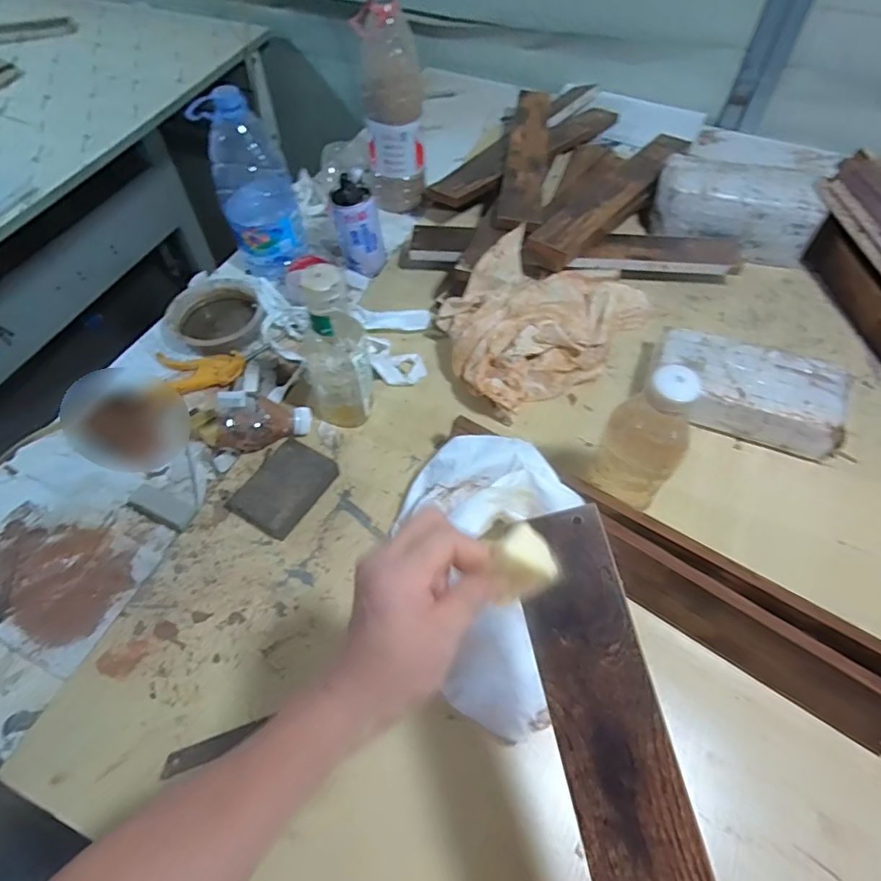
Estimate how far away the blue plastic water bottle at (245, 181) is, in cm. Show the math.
Edges: (214, 87), (285, 271)
Physical span ≈ 27.1 cm
Span in the image = √((285 − 214)² + (271 − 87)²) = 197 px
Focal length ≈ 540 px
Depth = focal length × physical span / span in the image = 540 × 27.1 / 197 = 74.3 cm
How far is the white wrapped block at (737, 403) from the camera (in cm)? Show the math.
Edges: (649, 370), (845, 418)
Physical span ≈ 24.1 cm
Span in the image = √((845 − 649)² + (418 − 370)²) = 202 px
Depth = focal length × physical span / span in the image = 540 × 24.1 / 202 = 64.4 cm
